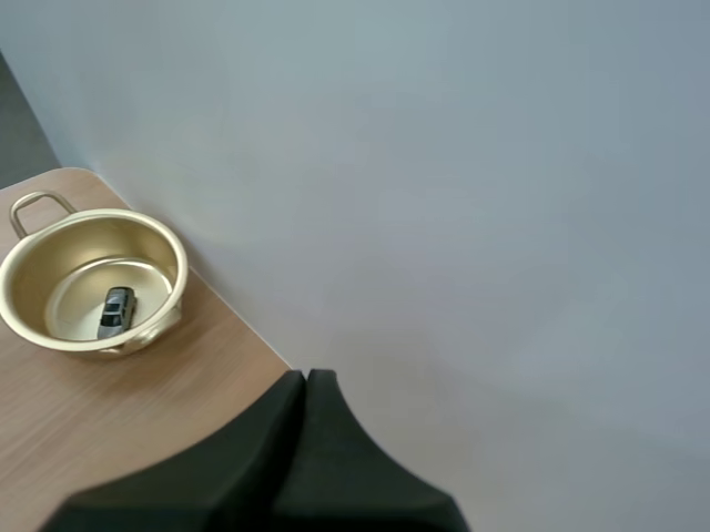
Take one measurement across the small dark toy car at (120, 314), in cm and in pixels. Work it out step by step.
Real size ≈ 2.6 cm
Endpoints: (102, 311), (131, 317)
Apparent size = √((131 − 102)² + (317 − 311)²) = 30 px
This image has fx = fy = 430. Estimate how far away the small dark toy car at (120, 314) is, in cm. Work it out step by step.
Depth = focal length × real size ÷ apparent size = 430 × 2.6 ÷ 30 = 37.3 cm
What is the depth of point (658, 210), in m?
0.127
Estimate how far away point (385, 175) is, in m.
0.199
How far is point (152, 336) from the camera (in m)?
0.390
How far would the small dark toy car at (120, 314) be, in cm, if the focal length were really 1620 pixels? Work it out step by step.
Depth = focal length × real size ÷ apparent size = 1620 × 2.6 ÷ 30 = 140.4 cm
